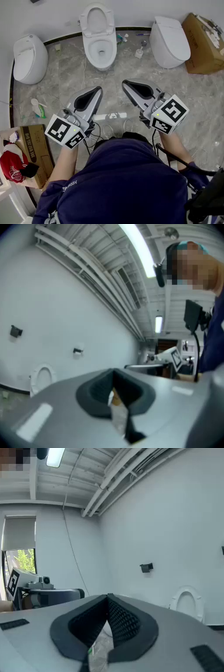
Guess how far the seat seen at 187,589 is from the lens. Answer in a sentence.
The seat seen at 187,589 sits about 0.75 meters away.
please estimate depth for the surface at 159,561
Tell me briefly.
About 1.24 meters from the camera.
Work out how far the surface at 84,504 is from the camera's viewpoint. Tell me briefly.
Roughly 1.80 meters.
how about the surface at 94,517, is it farther than 1 meter from the camera
(yes/no)
Yes.
How far is the surface at 61,565 from me, looking through this camera? Tell me briefly.
Approximately 1.54 meters.
